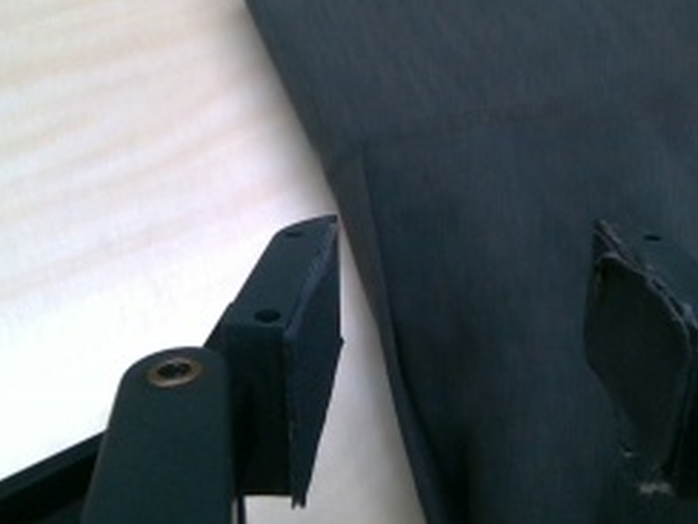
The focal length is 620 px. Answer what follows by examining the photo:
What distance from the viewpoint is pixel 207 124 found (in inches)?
8.81

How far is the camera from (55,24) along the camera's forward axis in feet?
0.819

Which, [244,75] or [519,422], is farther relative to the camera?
[244,75]

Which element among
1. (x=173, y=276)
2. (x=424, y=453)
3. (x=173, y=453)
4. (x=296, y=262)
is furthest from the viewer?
(x=173, y=276)

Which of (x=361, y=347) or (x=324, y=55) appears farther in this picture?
(x=324, y=55)

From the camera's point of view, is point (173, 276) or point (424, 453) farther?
point (173, 276)

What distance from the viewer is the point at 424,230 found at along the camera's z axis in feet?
0.620

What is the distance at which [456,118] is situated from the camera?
210 mm

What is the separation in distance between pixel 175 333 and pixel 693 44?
232mm

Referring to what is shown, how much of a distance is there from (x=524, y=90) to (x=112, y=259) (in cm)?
15.0

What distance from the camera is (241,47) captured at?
24.6 centimetres

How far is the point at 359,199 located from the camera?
0.634ft

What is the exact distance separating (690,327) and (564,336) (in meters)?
0.104

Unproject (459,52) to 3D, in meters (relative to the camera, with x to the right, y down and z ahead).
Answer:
(0.042, -0.079, 0.230)

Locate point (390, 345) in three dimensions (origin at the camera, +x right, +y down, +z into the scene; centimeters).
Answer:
(1.2, 2.3, 17.0)

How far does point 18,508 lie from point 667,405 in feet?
0.248

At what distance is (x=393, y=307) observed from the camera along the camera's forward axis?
17.8cm

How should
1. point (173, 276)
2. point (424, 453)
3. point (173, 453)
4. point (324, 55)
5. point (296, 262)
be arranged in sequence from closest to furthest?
1. point (173, 453)
2. point (296, 262)
3. point (424, 453)
4. point (173, 276)
5. point (324, 55)

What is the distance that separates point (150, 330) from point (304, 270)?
106mm

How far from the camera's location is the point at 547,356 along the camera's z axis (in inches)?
6.69

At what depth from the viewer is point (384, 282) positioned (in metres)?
0.180

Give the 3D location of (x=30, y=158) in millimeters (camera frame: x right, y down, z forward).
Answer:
(-103, -34, 213)

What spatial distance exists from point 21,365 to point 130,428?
12.8 cm
